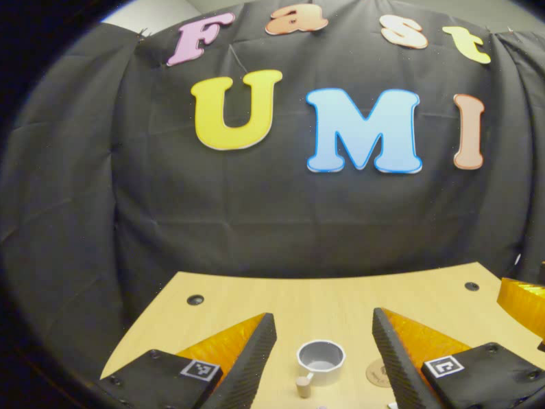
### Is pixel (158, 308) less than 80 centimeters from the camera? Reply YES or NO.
YES.

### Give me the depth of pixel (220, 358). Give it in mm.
79 millimeters.

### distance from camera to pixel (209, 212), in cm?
73.5 centimeters.

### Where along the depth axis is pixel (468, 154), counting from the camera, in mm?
513 millimeters.

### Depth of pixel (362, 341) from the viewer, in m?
0.384 meters.

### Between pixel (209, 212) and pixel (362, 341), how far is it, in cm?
63.4 centimeters.

